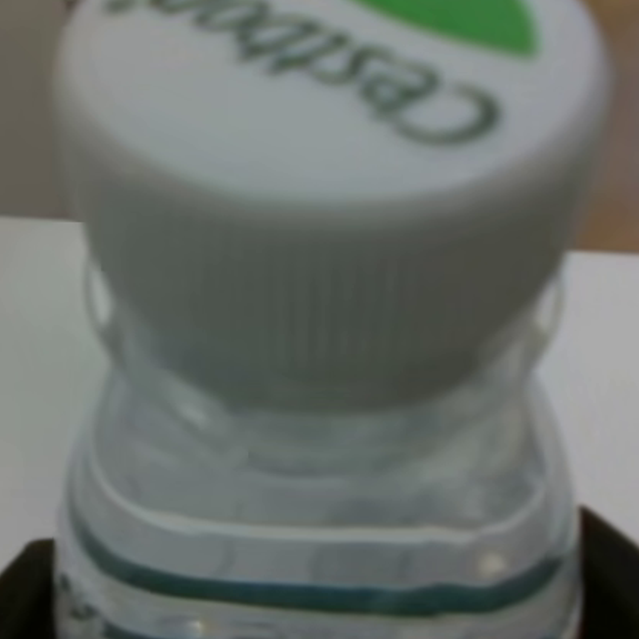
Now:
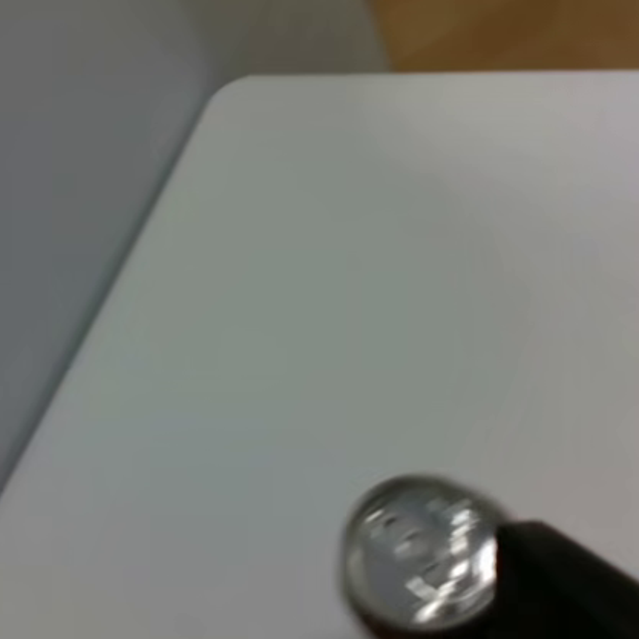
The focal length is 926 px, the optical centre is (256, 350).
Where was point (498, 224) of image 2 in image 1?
[16, 376]
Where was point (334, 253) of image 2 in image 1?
out of view
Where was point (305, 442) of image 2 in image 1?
out of view
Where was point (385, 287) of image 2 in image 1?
out of view
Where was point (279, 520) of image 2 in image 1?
out of view
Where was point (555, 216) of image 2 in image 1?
[84, 369]
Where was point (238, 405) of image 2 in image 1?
out of view
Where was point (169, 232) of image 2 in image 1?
out of view
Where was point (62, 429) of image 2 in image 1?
out of view
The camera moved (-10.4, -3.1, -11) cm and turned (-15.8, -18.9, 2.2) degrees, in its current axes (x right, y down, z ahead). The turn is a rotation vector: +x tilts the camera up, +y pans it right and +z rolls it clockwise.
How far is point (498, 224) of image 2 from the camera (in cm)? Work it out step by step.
Match in image 1: (16, 376)
Lens distortion: small
With the camera's turn undone = (16, 376) rotated by (15.8, 18.9, -2.2) degrees = (322, 120)
Shift in x = 322 - 498 = -176 px
Pixels from centre = 322 - 256 = 66 px
Depth = (focal length · move right - pixels from centre · move ahead) / shift = (926 · (-10.4) - 66 · (-11)) / (-176) = (-9630.4 - (-726)) / (-176) = -8904.4 / (-176) = 50.6 cm
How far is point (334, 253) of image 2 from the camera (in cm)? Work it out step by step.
Match in image 1: out of view, so can't triangulate
Depth by eye ≈ 54.5 cm
